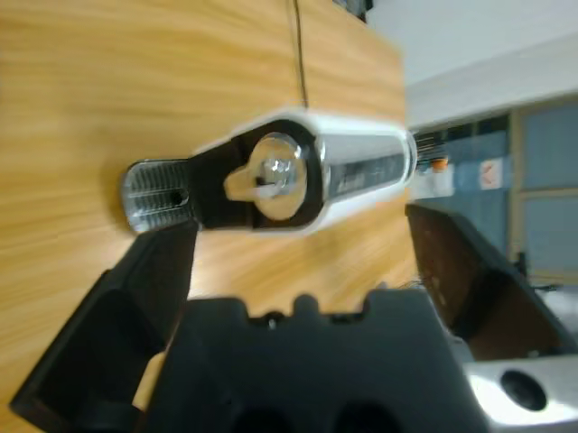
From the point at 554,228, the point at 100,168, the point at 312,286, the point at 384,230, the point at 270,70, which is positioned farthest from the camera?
the point at 554,228

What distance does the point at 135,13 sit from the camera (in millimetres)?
287

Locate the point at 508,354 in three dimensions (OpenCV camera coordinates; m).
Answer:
(0.057, 0.032, 0.071)

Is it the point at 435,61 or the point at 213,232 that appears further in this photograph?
the point at 435,61

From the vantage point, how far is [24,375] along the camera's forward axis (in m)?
0.223

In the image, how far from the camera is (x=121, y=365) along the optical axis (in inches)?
3.03

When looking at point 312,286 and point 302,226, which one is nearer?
point 302,226

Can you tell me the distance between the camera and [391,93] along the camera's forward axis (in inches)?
32.26

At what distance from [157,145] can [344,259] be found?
1.483ft

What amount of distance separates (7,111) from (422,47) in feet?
8.941

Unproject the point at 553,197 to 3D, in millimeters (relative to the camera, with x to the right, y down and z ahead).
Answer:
(2324, -333, 2369)

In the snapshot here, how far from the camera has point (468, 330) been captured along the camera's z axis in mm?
86

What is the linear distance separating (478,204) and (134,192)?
317.2 cm

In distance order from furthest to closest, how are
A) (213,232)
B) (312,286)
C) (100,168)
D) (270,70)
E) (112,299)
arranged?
(312,286), (270,70), (213,232), (100,168), (112,299)

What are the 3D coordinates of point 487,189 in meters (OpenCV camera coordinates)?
(1.903, -0.438, 2.647)

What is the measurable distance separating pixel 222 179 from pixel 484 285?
0.258 m

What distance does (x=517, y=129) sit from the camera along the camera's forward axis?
240.5cm

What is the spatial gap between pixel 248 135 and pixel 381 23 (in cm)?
272.1

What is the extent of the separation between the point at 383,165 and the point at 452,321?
0.198 meters

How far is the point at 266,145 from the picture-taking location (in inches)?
8.38

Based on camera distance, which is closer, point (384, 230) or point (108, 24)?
point (108, 24)

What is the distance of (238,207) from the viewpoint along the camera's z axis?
0.918 ft

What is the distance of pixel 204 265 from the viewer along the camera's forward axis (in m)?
0.354
